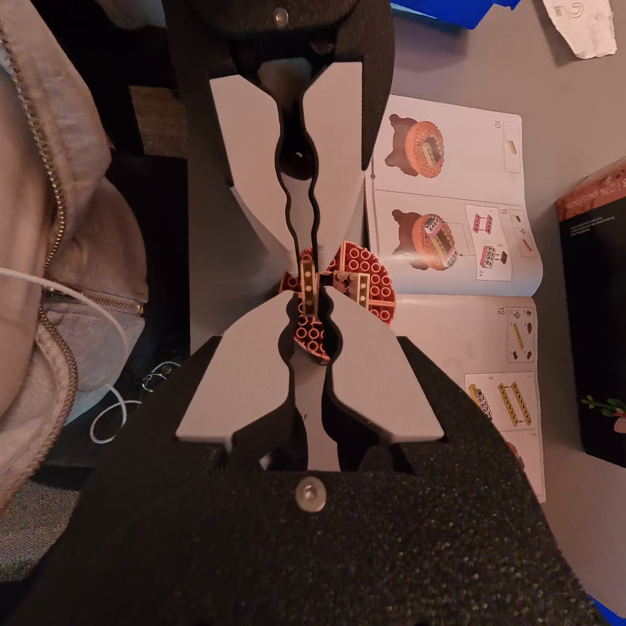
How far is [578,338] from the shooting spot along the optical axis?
0.866 ft

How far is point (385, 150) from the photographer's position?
0.250 meters

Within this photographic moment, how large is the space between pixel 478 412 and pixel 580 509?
33.4 centimetres

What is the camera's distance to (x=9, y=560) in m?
0.718

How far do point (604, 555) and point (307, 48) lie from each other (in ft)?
1.568

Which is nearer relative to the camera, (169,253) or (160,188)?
(169,253)

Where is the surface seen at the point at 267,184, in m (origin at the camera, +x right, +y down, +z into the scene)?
(-0.022, -0.061, 0.125)

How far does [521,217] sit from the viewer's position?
27.0 cm

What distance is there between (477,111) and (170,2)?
0.297 m

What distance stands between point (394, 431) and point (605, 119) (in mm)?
472

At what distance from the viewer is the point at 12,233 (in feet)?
0.390

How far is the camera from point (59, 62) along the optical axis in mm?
114

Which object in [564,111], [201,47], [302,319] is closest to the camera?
[201,47]

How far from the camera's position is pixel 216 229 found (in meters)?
0.216

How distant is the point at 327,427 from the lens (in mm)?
76

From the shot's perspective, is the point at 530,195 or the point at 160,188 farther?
the point at 160,188

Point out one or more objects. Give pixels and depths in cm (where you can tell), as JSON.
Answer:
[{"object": "white cable", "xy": [123, 404]}, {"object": "booklet", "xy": [457, 203], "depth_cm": 25.9}, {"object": "plate", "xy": [369, 267], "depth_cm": 18.1}]

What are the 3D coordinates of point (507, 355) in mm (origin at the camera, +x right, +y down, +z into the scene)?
(189, 41, 256)
